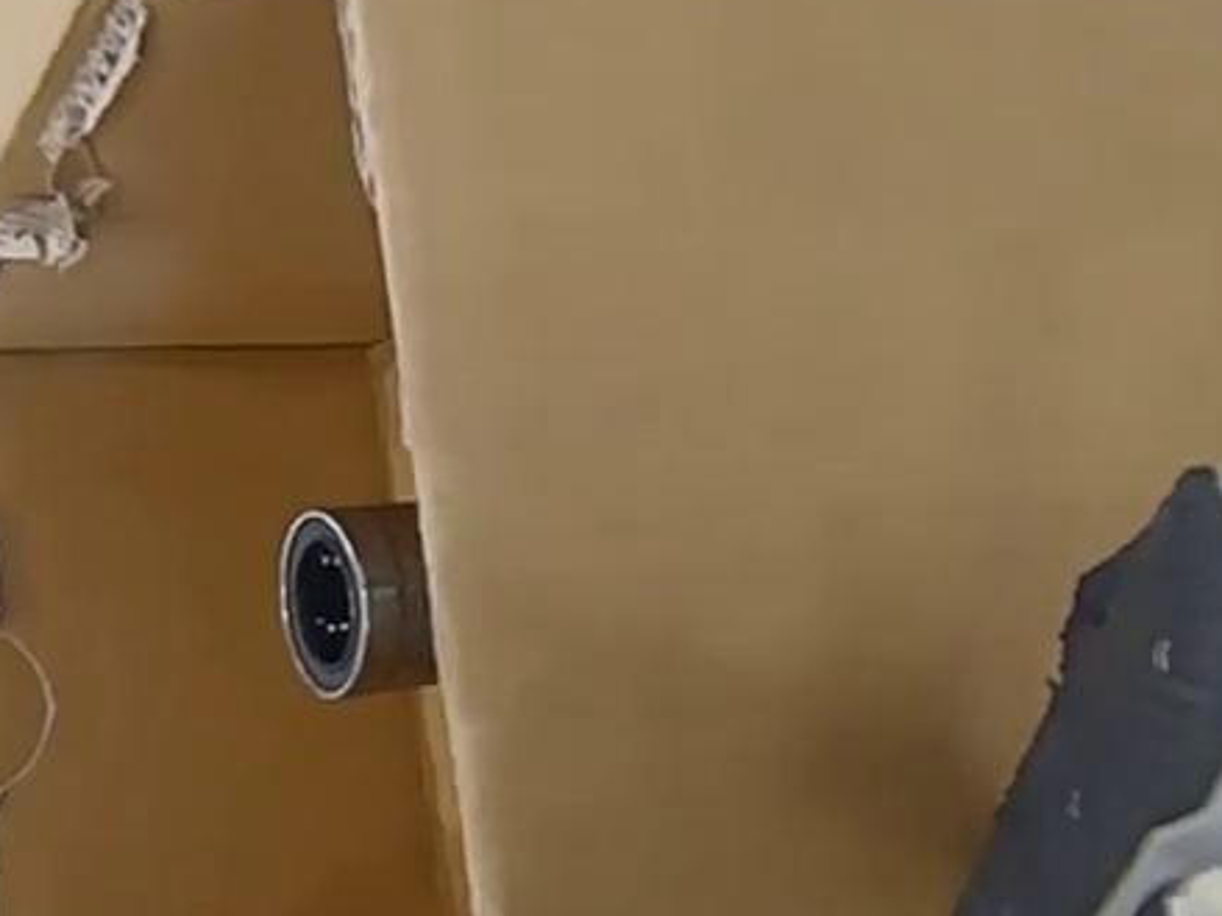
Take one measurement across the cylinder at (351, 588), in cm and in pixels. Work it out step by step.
True size ~ 4.8 cm
Edges: (342, 506), (363, 695)
Size in the image = sqrt((363 - 342)**2 + (695 - 506)**2) = 190 px
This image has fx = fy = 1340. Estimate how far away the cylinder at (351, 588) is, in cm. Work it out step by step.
Distance from the camera = focal length * true size / size in the image = 1340 * 4.8 / 190 = 33.9 cm
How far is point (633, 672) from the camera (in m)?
0.129
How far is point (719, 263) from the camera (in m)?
0.133
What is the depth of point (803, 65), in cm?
13.6
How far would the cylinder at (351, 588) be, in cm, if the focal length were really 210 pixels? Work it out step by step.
Distance from the camera = focal length * true size / size in the image = 210 * 4.8 / 190 = 5.3 cm
